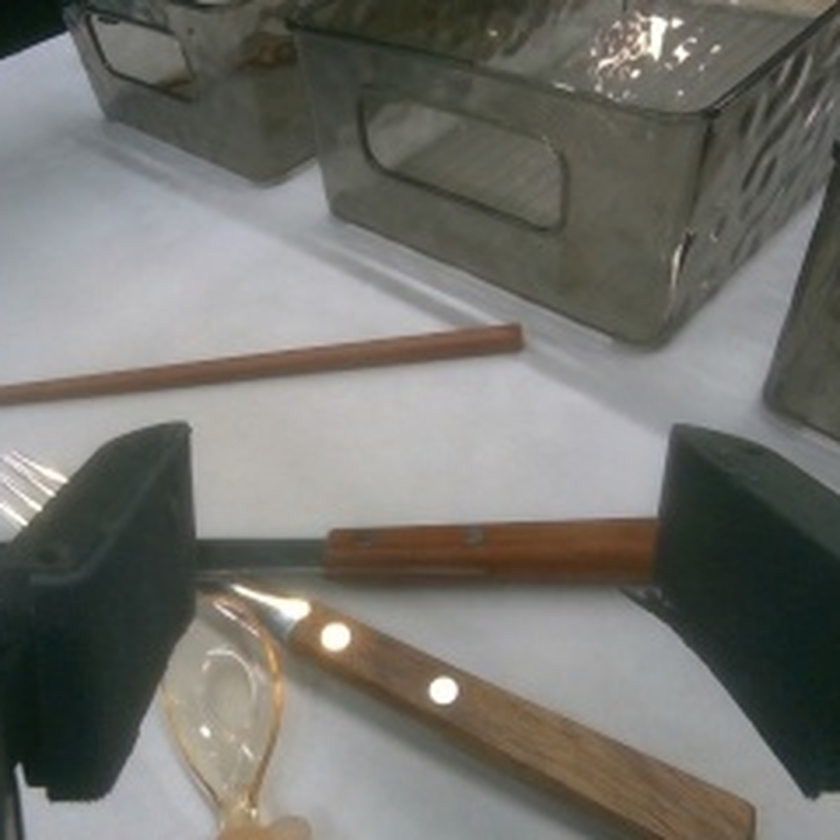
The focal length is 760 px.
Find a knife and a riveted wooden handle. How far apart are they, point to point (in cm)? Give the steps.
Knife: pixel (582, 551), depth ~ 17.8 cm
Riveted wooden handle: pixel (659, 803), depth ~ 14.1 cm
Difference in the image plane ~ 4.1 cm
Depth difference = 17.8 - 14.1 = 3.7 cm
Total distance = sqrt(difference in the image plane**2 + depth difference**2) = sqrt(4.1**2 + 3.7**2) = 5.5 cm
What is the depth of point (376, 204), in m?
0.284
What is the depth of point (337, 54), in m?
0.248
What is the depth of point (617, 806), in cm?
14.2
